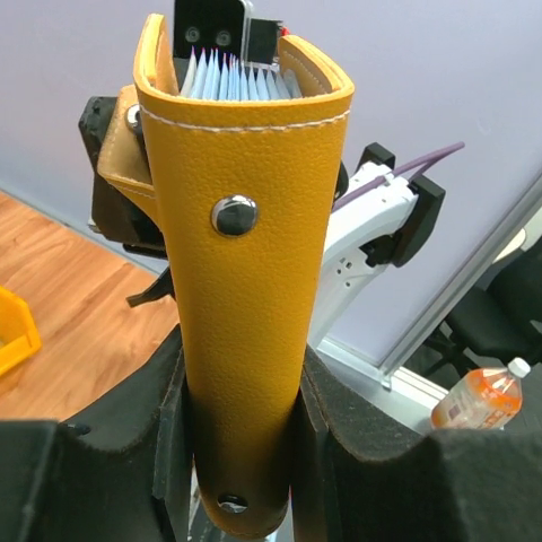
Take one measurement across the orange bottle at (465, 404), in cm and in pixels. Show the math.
Physical size ≈ 16.4 cm
Opposite edges: (431, 414), (520, 389)
Size in pixels = sqrt((520 - 431)^2 + (414 - 389)^2) = 92 px
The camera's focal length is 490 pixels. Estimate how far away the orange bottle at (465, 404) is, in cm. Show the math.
Depth = focal length * physical size / size in pixels = 490 * 16.4 / 92 = 87.3 cm
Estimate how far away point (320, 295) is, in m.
0.582
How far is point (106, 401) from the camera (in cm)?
8.9
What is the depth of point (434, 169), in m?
0.796
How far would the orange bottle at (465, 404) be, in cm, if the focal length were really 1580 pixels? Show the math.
Depth = focal length * physical size / size in pixels = 1580 * 16.4 / 92 = 281.7 cm
